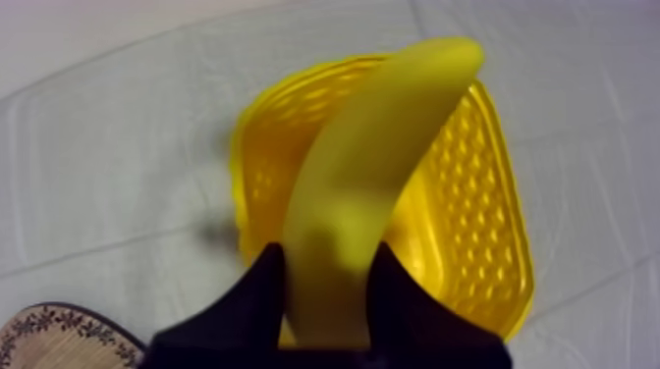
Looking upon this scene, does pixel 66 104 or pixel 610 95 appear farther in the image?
pixel 610 95

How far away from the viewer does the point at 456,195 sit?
30.4 cm

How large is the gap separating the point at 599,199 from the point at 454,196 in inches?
8.08

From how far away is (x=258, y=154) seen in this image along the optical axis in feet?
0.844

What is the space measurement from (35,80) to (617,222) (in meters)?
0.692

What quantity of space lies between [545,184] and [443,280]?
0.493 feet

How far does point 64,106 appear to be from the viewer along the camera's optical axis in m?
0.322

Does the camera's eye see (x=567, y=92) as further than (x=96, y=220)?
Yes

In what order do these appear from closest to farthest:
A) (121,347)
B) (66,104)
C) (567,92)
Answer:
(121,347) → (66,104) → (567,92)

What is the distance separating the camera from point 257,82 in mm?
342

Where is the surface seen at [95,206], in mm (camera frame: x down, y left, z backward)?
(20, 235, -312)

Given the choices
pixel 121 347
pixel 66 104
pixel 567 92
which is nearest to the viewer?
pixel 121 347

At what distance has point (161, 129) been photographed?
32.8 cm

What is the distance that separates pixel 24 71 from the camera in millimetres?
313

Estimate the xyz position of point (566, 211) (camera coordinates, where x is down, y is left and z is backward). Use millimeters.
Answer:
(28, -238, -353)

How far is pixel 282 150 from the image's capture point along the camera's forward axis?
29.2 cm

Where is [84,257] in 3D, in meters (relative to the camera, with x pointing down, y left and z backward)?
(0.070, 0.247, -0.304)

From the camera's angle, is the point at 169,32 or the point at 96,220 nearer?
the point at 96,220

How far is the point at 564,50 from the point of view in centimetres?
38.4

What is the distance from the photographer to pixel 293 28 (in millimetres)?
353

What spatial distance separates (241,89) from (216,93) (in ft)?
0.078

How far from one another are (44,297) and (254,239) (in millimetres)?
273

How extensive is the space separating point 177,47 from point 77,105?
0.411 ft
